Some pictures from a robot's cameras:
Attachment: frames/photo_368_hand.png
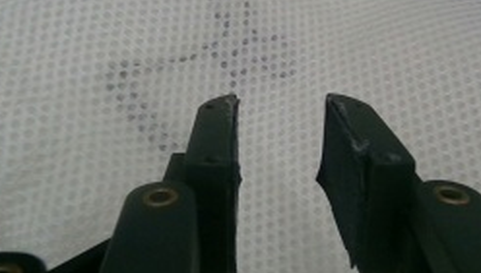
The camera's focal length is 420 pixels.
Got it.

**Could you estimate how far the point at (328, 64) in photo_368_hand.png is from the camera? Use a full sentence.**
The z-distance from the camera to the point at (328, 64) in photo_368_hand.png is 20.5 centimetres.

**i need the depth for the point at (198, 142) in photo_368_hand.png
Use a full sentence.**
The camera is separated from the point at (198, 142) in photo_368_hand.png by 8.4 centimetres.

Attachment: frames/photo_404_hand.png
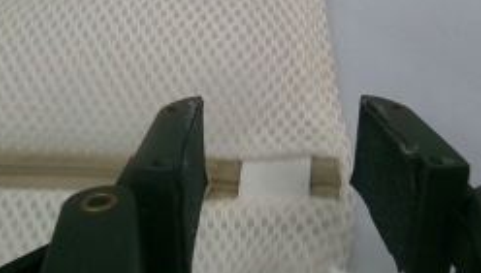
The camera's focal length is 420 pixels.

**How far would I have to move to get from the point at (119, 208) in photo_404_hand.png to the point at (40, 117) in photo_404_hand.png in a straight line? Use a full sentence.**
In the real scene, the point at (119, 208) in photo_404_hand.png and the point at (40, 117) in photo_404_hand.png are separated by 12.5 centimetres, point to point.

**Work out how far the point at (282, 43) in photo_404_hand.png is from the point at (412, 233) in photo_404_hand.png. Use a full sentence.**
The distance of the point at (282, 43) in photo_404_hand.png from the point at (412, 233) in photo_404_hand.png is about 12.3 centimetres.

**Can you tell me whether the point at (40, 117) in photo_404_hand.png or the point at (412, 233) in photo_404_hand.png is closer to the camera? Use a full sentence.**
Looking at the point at (40, 117) in photo_404_hand.png and the point at (412, 233) in photo_404_hand.png, the camera sits closer to the point at (412, 233) in photo_404_hand.png.

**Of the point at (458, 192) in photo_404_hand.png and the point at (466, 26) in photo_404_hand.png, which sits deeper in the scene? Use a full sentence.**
Of the two, the point at (458, 192) in photo_404_hand.png and the point at (466, 26) in photo_404_hand.png, the farther is the point at (466, 26) in photo_404_hand.png.

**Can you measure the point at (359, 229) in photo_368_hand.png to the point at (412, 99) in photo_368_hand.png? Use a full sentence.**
The point at (359, 229) in photo_368_hand.png and the point at (412, 99) in photo_368_hand.png sit about 13.0 centimetres from each other.

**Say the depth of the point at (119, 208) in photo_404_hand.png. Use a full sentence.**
The distance between the lens and the point at (119, 208) in photo_404_hand.png is 6.8 centimetres.

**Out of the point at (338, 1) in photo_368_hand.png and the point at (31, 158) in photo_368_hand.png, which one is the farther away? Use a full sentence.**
When the point at (338, 1) in photo_368_hand.png and the point at (31, 158) in photo_368_hand.png are compared by camera distance, the farther is the point at (338, 1) in photo_368_hand.png.

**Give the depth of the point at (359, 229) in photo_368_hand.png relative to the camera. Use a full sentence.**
The point at (359, 229) in photo_368_hand.png sits 8.1 centimetres from the camera.

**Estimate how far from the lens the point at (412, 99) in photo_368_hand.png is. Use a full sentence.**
The z-distance from the camera to the point at (412, 99) in photo_368_hand.png is 19.2 centimetres.

